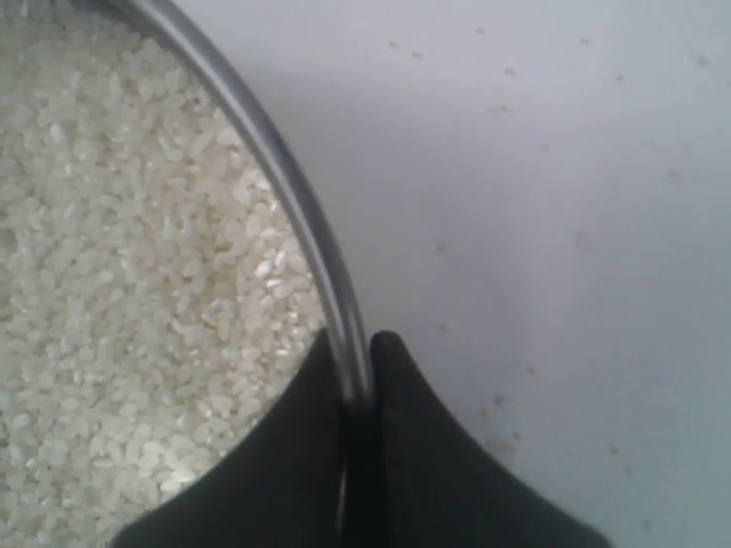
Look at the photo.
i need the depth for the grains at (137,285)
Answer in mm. About 135 millimetres from the camera.
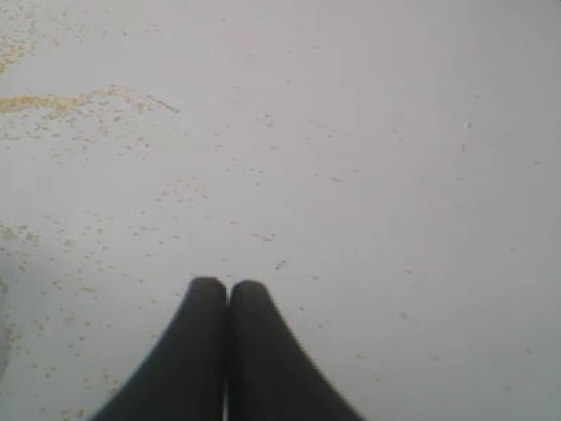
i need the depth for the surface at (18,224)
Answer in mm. About 382 millimetres from the camera.
